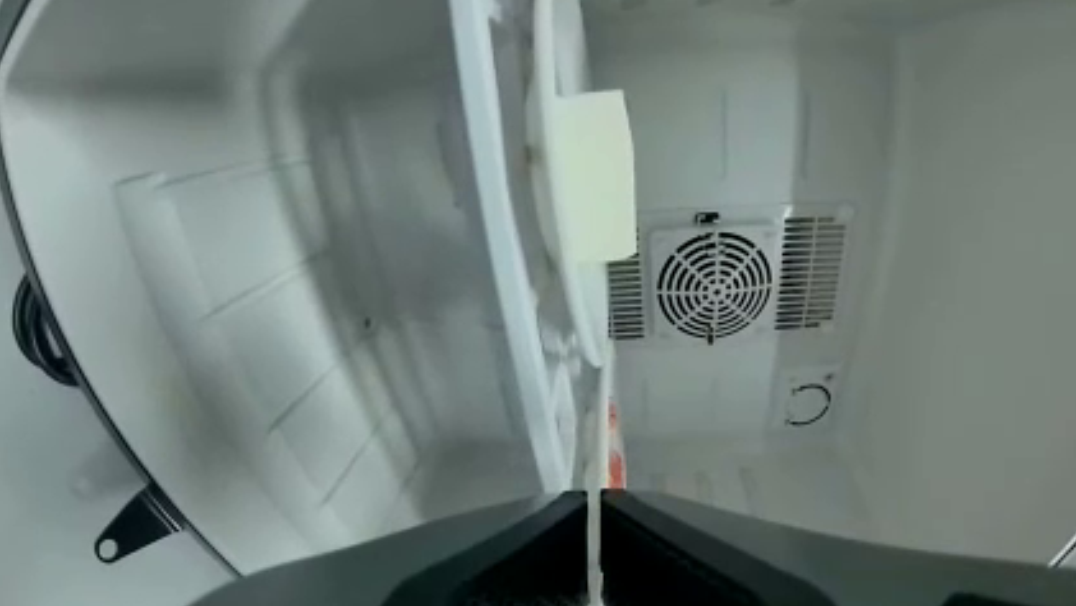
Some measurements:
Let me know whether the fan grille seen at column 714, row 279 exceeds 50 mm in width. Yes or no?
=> yes
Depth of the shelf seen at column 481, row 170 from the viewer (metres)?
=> Roughly 0.08 m from the viewpoint.
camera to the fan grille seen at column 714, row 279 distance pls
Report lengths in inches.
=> About 10 in.
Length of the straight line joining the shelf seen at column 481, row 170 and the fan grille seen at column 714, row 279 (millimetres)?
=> Around 208 mm.
